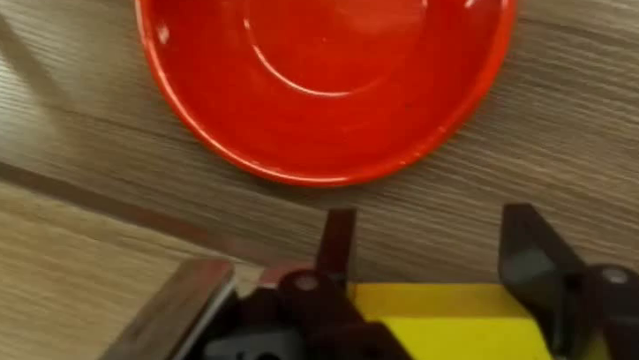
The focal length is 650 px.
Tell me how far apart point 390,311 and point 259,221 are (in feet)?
0.70

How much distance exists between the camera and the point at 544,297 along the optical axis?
0.14 meters

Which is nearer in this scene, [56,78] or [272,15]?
[272,15]

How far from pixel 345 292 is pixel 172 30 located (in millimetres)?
203

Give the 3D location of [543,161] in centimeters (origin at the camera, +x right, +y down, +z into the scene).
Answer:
(11.1, -0.9, 32.0)

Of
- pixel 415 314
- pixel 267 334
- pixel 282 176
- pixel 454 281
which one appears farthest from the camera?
pixel 454 281

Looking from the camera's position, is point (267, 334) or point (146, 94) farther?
point (146, 94)

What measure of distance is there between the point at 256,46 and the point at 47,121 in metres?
0.13

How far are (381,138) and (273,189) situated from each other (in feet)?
0.25

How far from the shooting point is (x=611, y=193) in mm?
317

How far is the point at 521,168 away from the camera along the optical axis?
323mm

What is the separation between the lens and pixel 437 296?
0.506 feet

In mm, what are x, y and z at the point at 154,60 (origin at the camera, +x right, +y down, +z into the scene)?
(-72, -52, 284)

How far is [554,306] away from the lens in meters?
0.14

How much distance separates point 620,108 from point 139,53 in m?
0.24

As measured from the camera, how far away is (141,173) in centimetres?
35.8

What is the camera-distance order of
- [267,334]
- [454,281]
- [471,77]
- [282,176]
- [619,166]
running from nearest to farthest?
[267,334] → [471,77] → [282,176] → [619,166] → [454,281]

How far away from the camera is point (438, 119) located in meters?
0.28

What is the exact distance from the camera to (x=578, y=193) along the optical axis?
0.32 meters

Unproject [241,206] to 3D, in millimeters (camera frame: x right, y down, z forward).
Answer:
(-42, 15, 352)

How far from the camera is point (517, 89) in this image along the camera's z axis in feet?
1.03

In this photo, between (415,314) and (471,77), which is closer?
(415,314)

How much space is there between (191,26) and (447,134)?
0.13m
